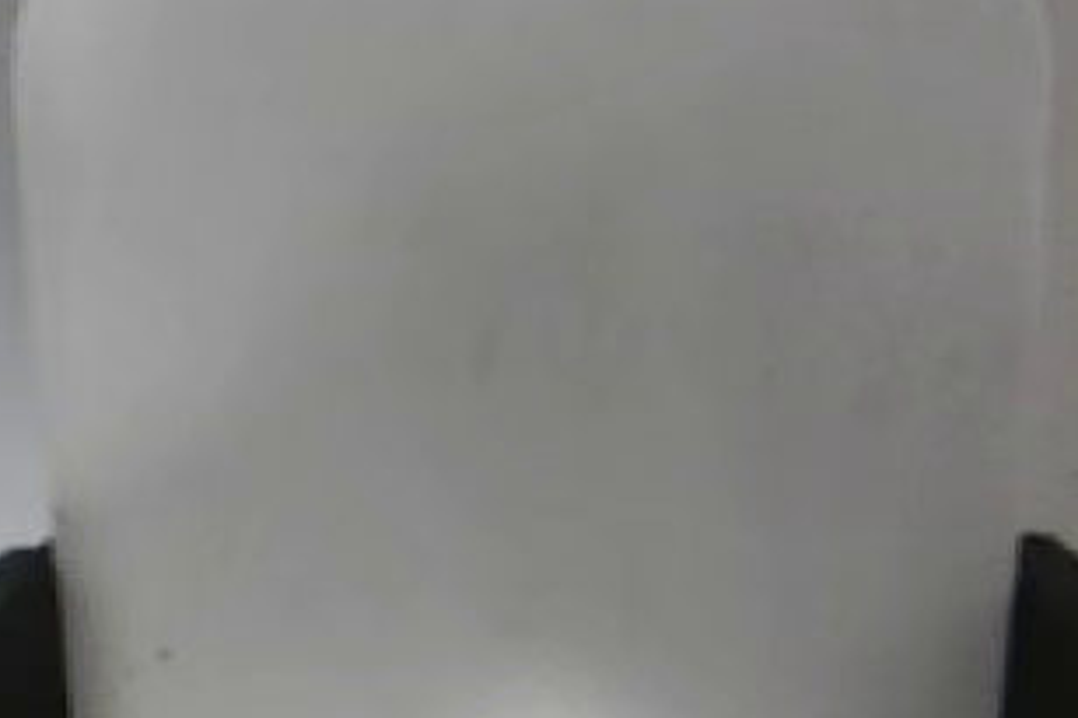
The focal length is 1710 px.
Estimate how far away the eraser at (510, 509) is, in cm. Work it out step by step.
Physical span ≈ 6.0 cm
Endpoints: (54, 509), (1009, 509)
Apparent span = 1009 - 54 = 955 px
Depth = focal length · physical span / apparent span = 1710 · 6.0 / 955 = 10.7 cm
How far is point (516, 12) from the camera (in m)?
0.101
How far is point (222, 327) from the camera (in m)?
0.105
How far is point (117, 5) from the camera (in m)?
0.101
